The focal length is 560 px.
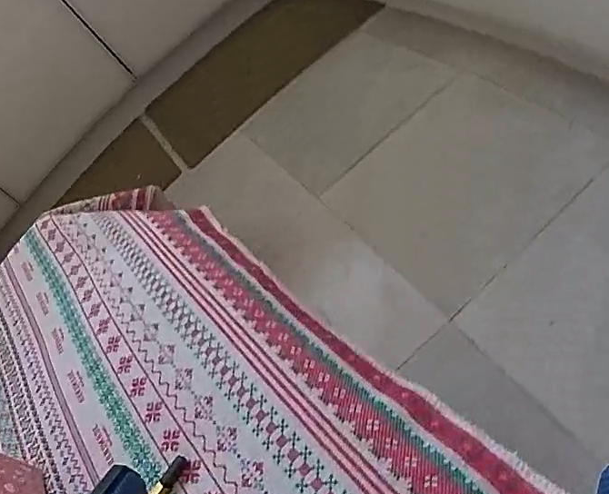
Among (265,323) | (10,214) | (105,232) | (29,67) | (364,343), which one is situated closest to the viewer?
(265,323)

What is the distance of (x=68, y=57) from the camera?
3.696 feet

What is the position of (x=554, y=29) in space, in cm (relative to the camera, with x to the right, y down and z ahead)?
(28.7, -27.0, 58.8)

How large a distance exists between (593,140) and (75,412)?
2.023 ft

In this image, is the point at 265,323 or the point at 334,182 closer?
the point at 265,323

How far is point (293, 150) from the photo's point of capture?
892 mm

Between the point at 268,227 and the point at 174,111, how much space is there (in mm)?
552

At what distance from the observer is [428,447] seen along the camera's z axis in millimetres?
251

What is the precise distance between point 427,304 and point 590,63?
1.231 ft

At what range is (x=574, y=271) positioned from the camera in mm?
525

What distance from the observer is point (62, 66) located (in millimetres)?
1130

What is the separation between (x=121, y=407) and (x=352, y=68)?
74.2cm

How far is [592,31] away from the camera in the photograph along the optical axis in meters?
0.526

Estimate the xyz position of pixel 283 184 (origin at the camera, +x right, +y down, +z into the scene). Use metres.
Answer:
(-0.033, -0.095, 0.853)

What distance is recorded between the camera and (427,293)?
1.988 feet

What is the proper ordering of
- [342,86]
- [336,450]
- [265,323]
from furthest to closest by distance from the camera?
[342,86], [265,323], [336,450]

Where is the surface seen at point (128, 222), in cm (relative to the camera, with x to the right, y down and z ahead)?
(-16.5, -2.6, 50.8)

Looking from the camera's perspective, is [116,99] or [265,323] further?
[116,99]

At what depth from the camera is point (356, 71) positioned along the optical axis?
3.048 feet

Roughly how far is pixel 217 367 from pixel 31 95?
3.480 feet

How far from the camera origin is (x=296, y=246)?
0.759 m

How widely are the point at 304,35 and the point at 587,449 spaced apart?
0.956 metres

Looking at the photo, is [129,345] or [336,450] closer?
[336,450]
